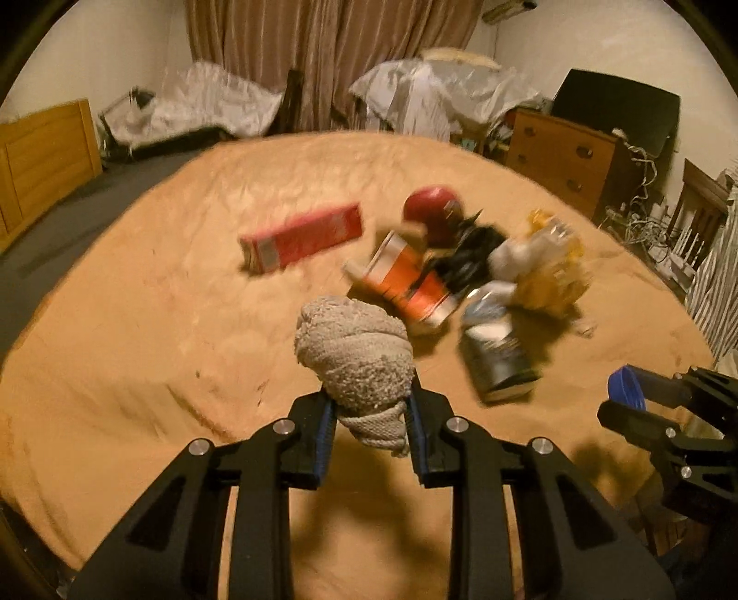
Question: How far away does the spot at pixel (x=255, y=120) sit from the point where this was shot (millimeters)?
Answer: I'd say 1502mm.

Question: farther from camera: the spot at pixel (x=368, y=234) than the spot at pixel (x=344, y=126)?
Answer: No.

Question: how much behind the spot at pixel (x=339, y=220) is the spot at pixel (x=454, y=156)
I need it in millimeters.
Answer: Something like 567mm.

